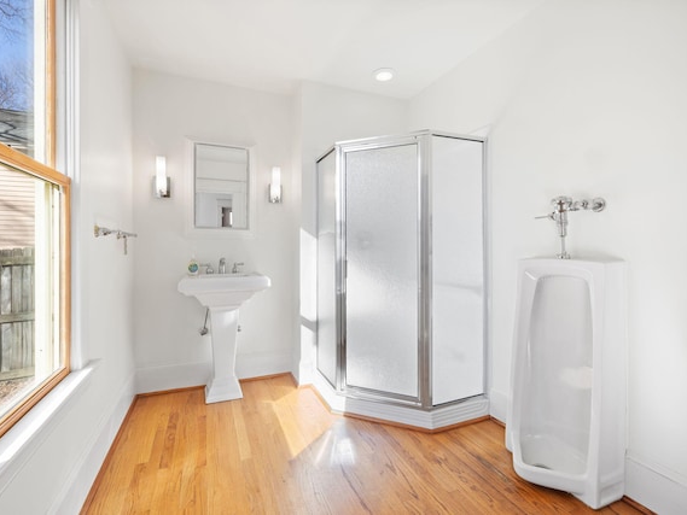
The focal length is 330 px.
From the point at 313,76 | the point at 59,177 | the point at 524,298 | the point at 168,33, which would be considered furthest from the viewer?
the point at 313,76

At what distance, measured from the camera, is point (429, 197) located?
2044mm

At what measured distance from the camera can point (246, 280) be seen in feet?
7.86

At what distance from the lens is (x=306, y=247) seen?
2688 millimetres

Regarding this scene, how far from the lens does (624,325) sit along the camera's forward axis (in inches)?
58.9

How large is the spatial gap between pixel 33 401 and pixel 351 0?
2362 millimetres

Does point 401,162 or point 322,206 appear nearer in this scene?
point 401,162

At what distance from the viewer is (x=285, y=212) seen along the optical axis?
2.89 meters

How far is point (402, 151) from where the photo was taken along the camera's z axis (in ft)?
6.93

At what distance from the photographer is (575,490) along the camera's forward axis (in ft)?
4.78

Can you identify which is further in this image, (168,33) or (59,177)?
(168,33)

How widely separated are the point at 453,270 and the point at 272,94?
2.16 metres

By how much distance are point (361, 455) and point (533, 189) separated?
180 centimetres

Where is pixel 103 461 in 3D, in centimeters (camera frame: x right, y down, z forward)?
(-124, 105, 168)

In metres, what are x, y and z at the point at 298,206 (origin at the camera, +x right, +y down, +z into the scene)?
(-0.37, -0.42, 2.71)

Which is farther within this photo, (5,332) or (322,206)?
(322,206)

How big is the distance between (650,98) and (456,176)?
3.08 ft

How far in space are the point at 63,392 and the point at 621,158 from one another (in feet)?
8.42

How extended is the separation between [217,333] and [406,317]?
140cm

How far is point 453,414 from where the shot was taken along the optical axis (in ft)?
6.89

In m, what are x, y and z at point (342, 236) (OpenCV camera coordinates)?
(-0.01, -0.14, 2.30)

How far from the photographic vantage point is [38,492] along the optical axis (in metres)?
1.07

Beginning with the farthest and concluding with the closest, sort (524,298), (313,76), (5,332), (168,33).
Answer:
(313,76), (168,33), (524,298), (5,332)
